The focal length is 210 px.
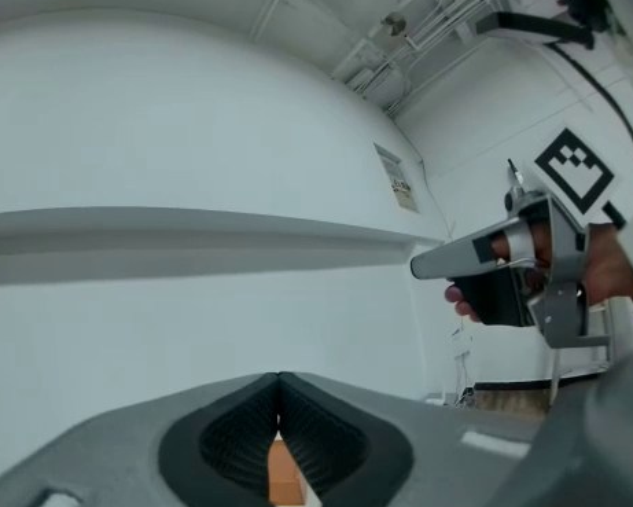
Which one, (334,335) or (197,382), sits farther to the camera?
(334,335)

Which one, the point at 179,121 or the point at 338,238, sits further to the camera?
the point at 338,238

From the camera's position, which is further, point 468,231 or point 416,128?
point 416,128

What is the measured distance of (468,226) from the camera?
161.9 cm

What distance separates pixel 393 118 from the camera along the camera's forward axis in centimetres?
208.7

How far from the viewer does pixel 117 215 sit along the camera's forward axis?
0.393 m

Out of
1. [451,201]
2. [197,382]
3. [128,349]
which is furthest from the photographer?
[451,201]

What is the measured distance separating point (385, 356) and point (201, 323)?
913mm

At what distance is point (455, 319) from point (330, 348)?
1.255m

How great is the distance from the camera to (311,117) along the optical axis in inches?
40.63

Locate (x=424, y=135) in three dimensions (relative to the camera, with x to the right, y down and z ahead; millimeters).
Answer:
(1104, -1182, 1898)

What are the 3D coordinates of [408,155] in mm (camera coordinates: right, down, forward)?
(867, -907, 1837)

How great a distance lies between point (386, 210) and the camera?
1140 mm

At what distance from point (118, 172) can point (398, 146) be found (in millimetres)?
2008

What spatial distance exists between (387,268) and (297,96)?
1.115m

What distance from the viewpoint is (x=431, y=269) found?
0.586 feet

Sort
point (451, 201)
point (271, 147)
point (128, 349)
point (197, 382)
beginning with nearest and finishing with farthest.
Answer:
point (128, 349) → point (197, 382) → point (271, 147) → point (451, 201)

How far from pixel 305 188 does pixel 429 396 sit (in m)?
1.457

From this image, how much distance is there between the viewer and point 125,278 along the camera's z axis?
0.436 metres

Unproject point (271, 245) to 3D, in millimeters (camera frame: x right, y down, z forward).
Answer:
(-173, -34, 785)

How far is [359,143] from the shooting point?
1.260 metres

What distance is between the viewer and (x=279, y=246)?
80.5 centimetres

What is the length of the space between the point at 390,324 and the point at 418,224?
0.702 meters
